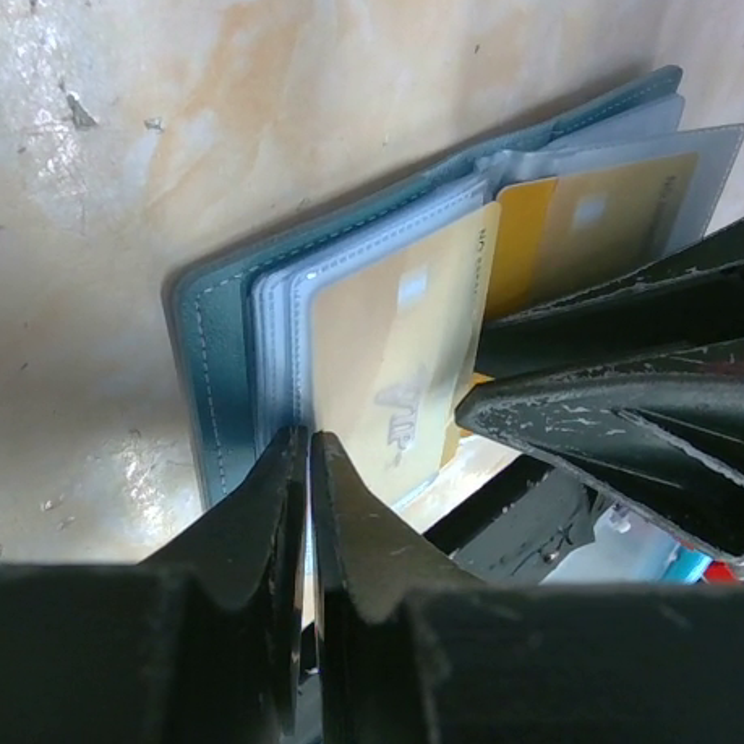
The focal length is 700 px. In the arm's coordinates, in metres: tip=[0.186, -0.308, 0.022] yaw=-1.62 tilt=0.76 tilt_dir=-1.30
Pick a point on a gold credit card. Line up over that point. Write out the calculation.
Gold credit card: at (399, 350)
Going straight down, the gripper lands at: (271, 424)
Gap right in the image: about 0.026 m
Gap up in the image: about 0.014 m
Image right, in the arm's axes = (cos(yaw), sin(yaw)) = (cos(-1.62), sin(-1.62)) = (-0.049, -0.999)
Image up, in the arm's axes = (-sin(yaw), cos(yaw)) = (0.999, -0.049)
Move = gap right * image right + gap up * image up = 0.026 * (-0.049, -0.999) + 0.014 * (0.999, -0.049) = (0.013, -0.027) m
Target = tip + move = (0.186, -0.308) + (0.013, -0.027) = (0.199, -0.335) m
Length of the move = sqrt(0.013^2 + (-0.027)^2) = 0.030 m
Lined up already (within 0.02 m)? 0.030 >= 0.02, so no
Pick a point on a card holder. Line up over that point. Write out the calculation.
Card holder: at (229, 350)
Going straight down, the gripper lands at: (271, 424)
Gap right in the image: about -0.012 m
Gap up in the image: about 0.028 m
Image right, in the arm's axes = (cos(yaw), sin(yaw)) = (cos(-1.62), sin(-1.62)) = (-0.049, -0.999)
Image up, in the arm's axes = (-sin(yaw), cos(yaw)) = (0.999, -0.049)
Move = gap right * image right + gap up * image up = -0.012 * (-0.049, -0.999) + 0.028 * (0.999, -0.049) = (0.029, 0.011) m
Target = tip + move = (0.186, -0.308) + (0.029, 0.011) = (0.215, -0.297) m
Length of the move = sqrt(0.029^2 + 0.011^2) = 0.031 m
Lined up already (within 0.02 m)? 0.031 >= 0.02, so no
